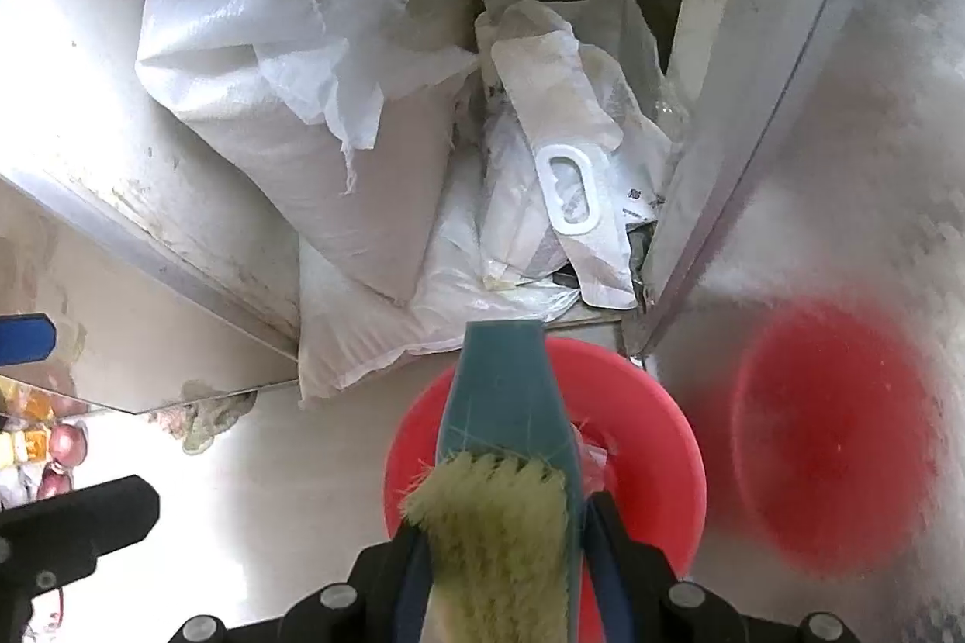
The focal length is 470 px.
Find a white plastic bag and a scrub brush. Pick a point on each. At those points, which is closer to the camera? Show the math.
White plastic bag: pixel (320, 70), depth ≈ 18.6 cm
Scrub brush: pixel (497, 508), depth ≈ 9.3 cm
Comparison: 9.3 < 18.6
Closer to the camera: scrub brush
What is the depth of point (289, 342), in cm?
44.1
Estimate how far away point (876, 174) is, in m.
0.099
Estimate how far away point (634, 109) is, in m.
0.234
